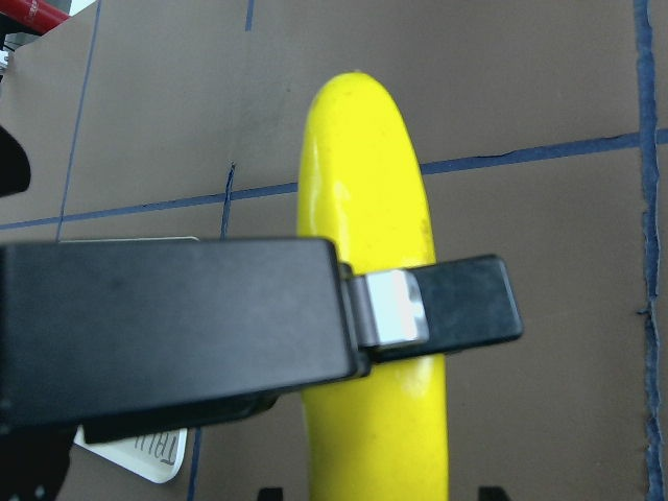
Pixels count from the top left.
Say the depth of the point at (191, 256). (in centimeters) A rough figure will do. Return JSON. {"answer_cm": 8}
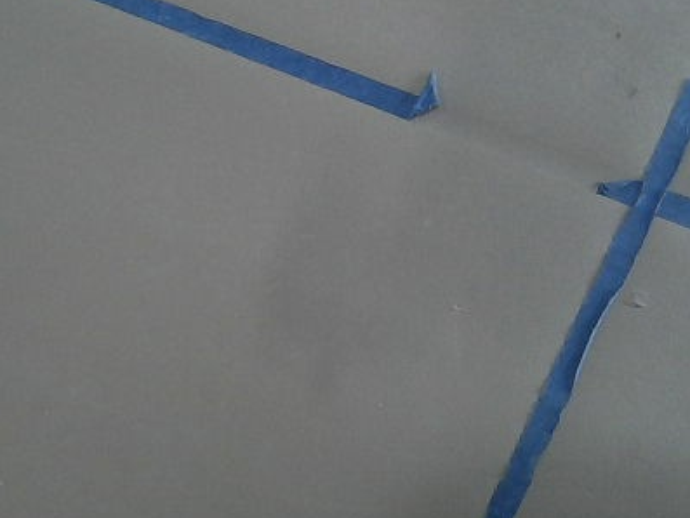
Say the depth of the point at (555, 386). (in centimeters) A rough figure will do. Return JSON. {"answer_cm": 29}
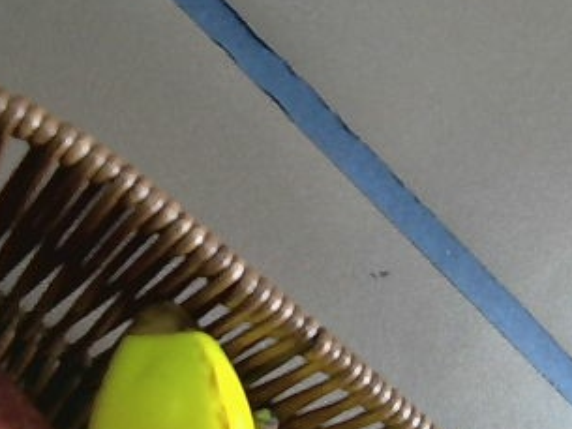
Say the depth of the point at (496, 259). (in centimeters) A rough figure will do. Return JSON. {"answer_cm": 24}
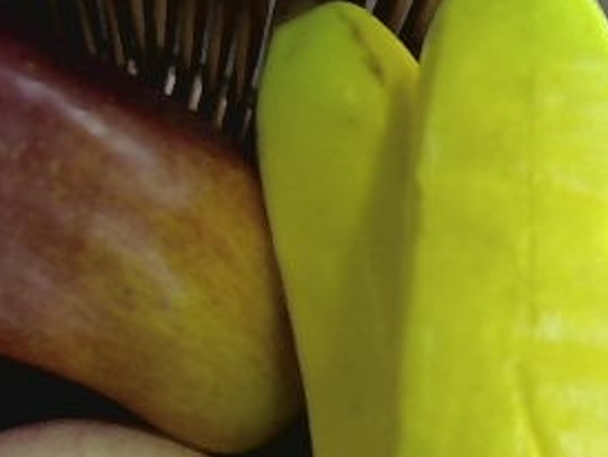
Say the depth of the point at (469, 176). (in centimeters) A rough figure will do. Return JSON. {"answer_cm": 12}
